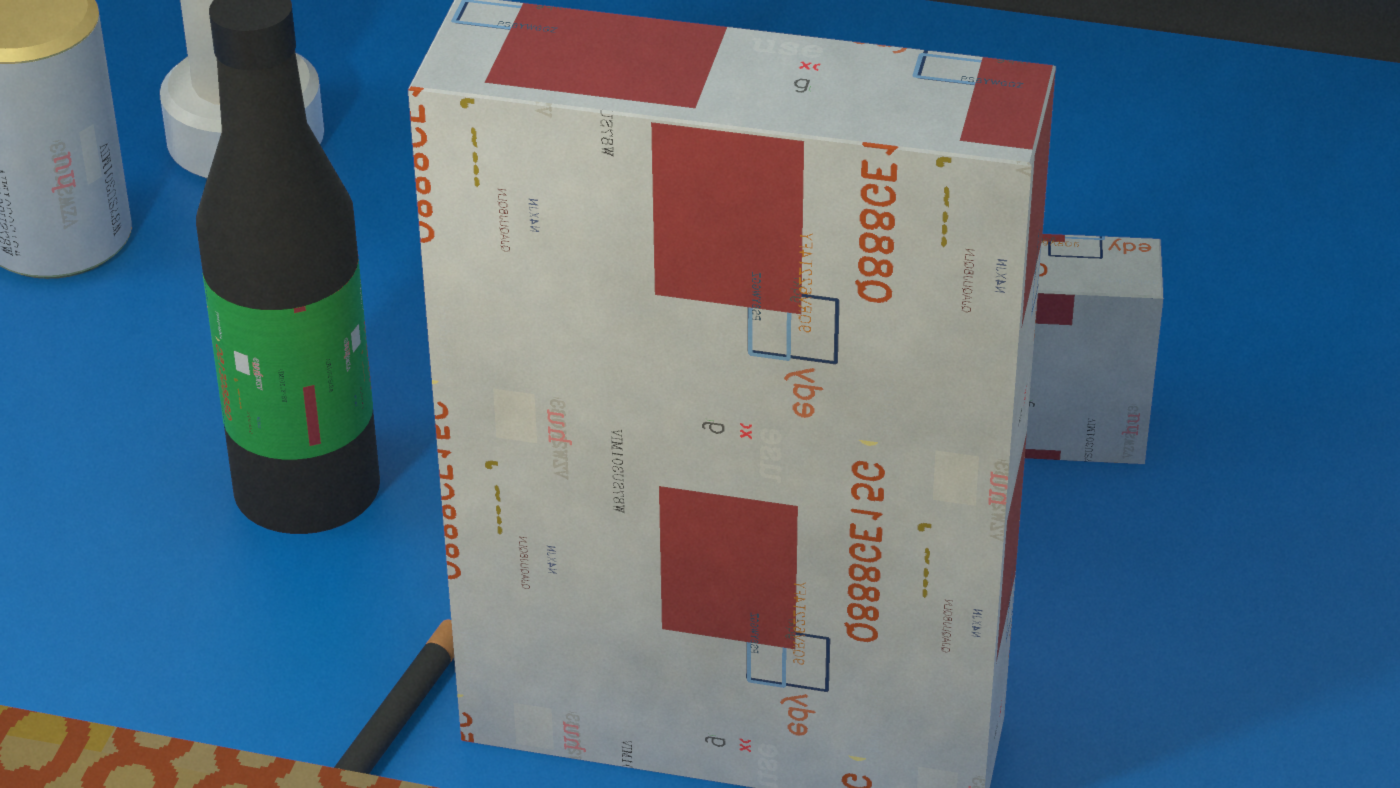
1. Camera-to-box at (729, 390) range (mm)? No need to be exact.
1026
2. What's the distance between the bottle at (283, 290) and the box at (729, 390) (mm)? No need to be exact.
227
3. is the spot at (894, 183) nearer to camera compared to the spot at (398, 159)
yes
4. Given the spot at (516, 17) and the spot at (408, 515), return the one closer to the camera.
spot at (516, 17)
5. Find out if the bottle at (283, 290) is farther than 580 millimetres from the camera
yes
